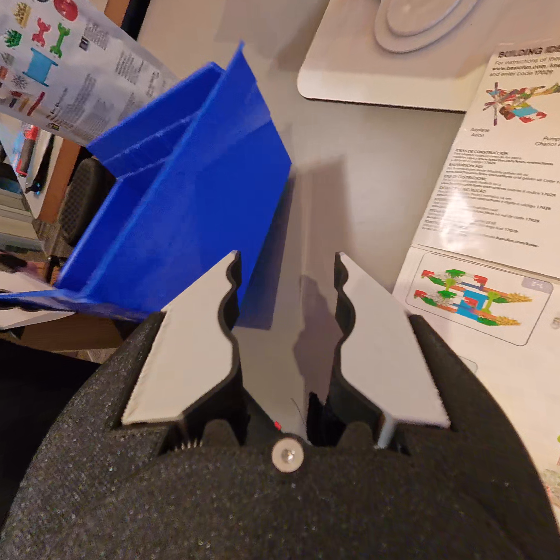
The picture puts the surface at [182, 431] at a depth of 6.2 cm.
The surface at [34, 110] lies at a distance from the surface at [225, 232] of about 37.0 cm.
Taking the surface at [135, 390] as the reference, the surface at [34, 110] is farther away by 29.7 cm.
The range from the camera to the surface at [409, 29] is 22.3 cm.
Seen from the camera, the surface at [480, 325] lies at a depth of 17.1 cm.
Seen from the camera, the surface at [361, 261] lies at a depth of 23.1 cm.
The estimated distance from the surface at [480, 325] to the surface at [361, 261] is 9.7 cm.
